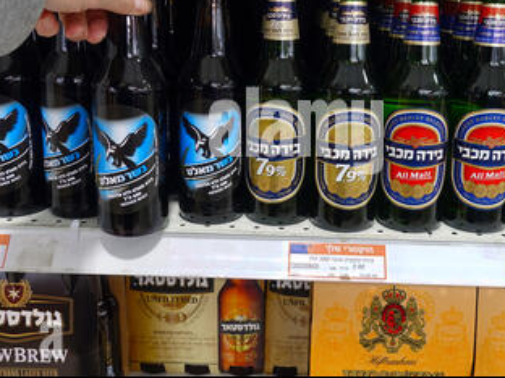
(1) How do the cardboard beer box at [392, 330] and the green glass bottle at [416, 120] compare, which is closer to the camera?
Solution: The green glass bottle.
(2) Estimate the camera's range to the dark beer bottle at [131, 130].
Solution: 762 mm.
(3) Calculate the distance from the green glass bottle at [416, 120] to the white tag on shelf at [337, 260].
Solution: 143 mm.
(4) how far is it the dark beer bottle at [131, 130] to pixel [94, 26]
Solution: 106 mm.
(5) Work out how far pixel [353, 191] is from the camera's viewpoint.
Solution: 799 mm.
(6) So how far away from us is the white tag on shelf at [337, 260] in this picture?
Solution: 776 mm.
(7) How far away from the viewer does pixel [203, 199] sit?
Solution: 809 mm.
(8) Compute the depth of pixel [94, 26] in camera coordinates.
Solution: 793 mm.
